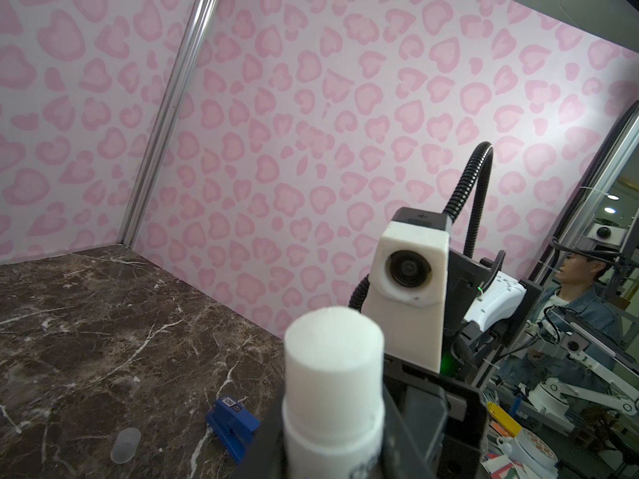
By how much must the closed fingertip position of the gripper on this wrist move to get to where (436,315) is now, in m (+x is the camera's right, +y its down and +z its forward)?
(0.057, -0.014, 0.042)

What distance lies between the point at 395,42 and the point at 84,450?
889 millimetres

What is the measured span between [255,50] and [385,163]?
0.433 m

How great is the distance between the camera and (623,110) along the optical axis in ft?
1.894

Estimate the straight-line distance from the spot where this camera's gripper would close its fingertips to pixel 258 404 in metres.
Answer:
0.481

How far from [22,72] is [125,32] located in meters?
0.201

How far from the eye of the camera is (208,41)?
2.337 ft

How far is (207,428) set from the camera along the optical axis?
0.420m

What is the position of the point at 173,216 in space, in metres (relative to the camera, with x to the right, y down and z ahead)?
(-0.416, -0.060, 0.789)

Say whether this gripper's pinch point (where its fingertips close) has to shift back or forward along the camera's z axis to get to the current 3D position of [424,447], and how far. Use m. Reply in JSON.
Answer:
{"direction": "back", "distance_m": 0.032}

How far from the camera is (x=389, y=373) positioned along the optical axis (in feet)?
0.463

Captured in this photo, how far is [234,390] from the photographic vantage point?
0.505 metres

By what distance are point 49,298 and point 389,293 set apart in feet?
2.072

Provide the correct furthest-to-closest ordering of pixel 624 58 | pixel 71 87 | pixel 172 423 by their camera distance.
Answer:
1. pixel 624 58
2. pixel 71 87
3. pixel 172 423

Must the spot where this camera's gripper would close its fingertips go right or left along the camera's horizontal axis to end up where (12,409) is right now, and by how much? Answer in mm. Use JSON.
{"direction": "left", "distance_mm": 370}

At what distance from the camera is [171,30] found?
654mm

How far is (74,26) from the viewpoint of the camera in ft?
1.611

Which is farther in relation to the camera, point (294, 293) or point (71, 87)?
point (294, 293)

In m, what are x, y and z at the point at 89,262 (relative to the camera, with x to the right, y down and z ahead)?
(-0.518, 0.049, 0.628)

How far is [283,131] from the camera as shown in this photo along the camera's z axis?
2.340ft

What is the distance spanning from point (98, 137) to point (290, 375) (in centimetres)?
76.9

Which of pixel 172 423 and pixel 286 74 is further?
pixel 286 74

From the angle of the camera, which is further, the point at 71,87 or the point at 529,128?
the point at 529,128

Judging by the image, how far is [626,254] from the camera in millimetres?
461

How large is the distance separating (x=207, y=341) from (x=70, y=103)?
510 millimetres

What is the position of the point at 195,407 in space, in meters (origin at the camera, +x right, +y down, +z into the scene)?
(-0.198, 0.253, 0.440)

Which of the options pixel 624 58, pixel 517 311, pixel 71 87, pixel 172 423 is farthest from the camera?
pixel 624 58
